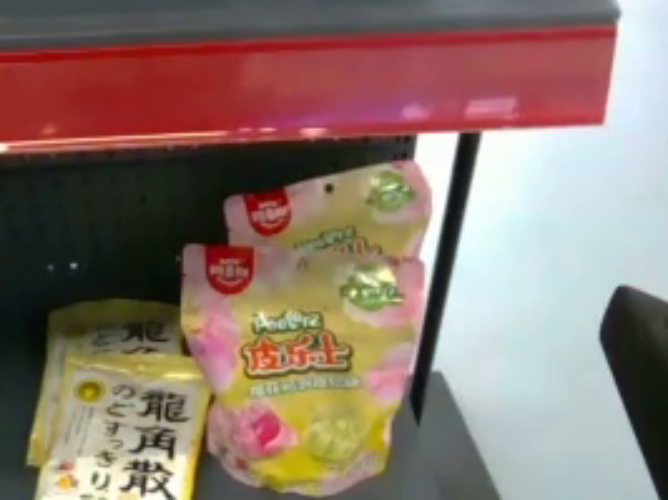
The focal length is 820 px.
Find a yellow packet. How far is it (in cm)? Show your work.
Location: (134, 398)
Opposite edges: (54, 441), (196, 463)
Size in the image = √((196 - 54)² + (463 - 441)²) = 144 px
True size ≈ 11.7 cm
Distance = focal length × true size / size in the image = 820 × 11.7 / 144 = 66.6 cm
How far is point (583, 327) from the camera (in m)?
1.49
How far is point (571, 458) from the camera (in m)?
1.30
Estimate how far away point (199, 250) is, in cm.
59.0
